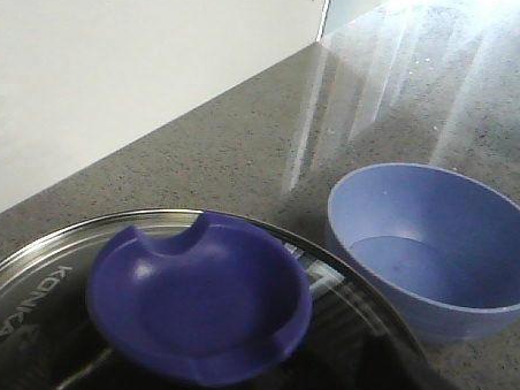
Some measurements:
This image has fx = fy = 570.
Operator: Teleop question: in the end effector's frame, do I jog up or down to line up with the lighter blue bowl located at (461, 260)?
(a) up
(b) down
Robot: (b) down
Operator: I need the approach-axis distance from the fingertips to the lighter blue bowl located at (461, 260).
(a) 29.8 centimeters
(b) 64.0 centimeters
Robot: (a) 29.8 centimeters
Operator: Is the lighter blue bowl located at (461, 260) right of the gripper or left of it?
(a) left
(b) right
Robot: (b) right
